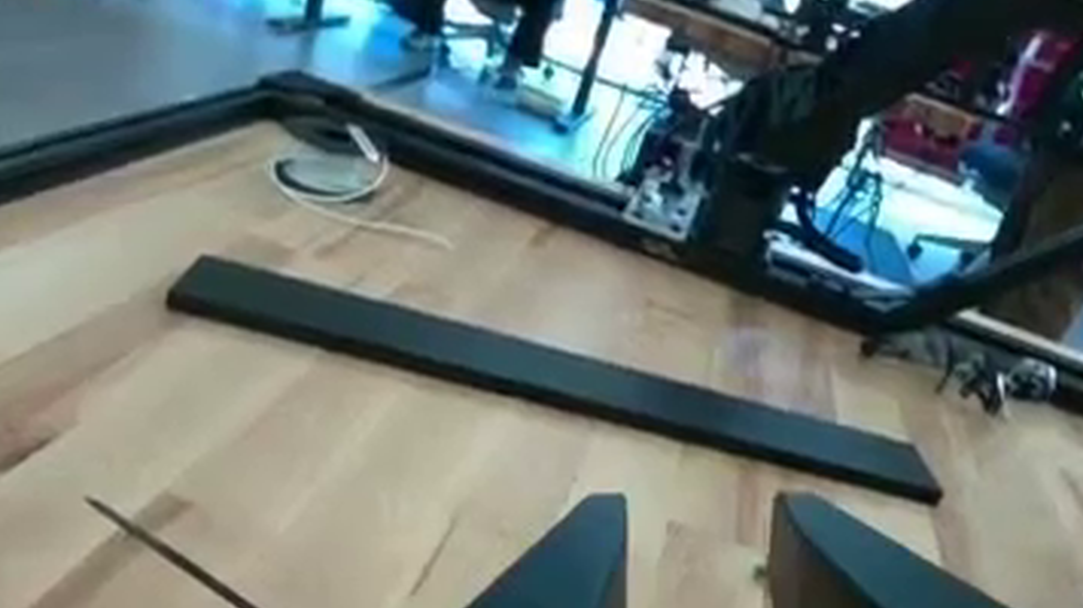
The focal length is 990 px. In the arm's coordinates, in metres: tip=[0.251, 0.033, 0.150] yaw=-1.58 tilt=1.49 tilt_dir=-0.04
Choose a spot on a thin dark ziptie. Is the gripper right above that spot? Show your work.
Thin dark ziptie: pixel (226, 597)
Spot straight below the gripper: below the image
Error right in the image ≈ -0.088 m
Error up in the image ≈ 0.157 m
Image right, in the arm's axes = (cos(yaw), sin(yaw)) = (cos(-1.58), sin(-1.58)) = (-0.009, -1.000)
Image up, in the arm's axes = (-sin(yaw), cos(yaw)) = (1.000, -0.009)
Move = error right * image right + error up * image up = -0.088 * (-0.009, -1.000) + 0.157 * (1.000, -0.009) = (0.158, 0.087) m
New position = tip + move = (0.251, 0.033) + (0.158, 0.087) = (0.409, 0.120) m
Length of the move = sqrt(0.158^2 + 0.087^2) = 0.180 m
Lined up (within 0.02 m)? 0.180 >= 0.02, so no
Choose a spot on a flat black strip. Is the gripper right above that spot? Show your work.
Flat black strip: pixel (558, 372)
Spot straight below the gripper: below the image
Error right in the image ≈ 0.004 m
Error up in the image ≈ 0.367 m
Image right, in the arm's axes = (cos(yaw), sin(yaw)) = (cos(-1.58), sin(-1.58)) = (-0.009, -1.000)
Image up, in the arm's axes = (-sin(yaw), cos(yaw)) = (1.000, -0.009)
Move = error right * image right + error up * image up = 0.004 * (-0.009, -1.000) + 0.367 * (1.000, -0.009) = (0.367, -0.007) m
New position = tip + move = (0.251, 0.033) + (0.367, -0.007) = (0.618, 0.026) m
Length of the move = sqrt(0.367^2 + (-0.007)^2) = 0.367 m
Lined up (within 0.02 m)? 0.367 >= 0.02, so no
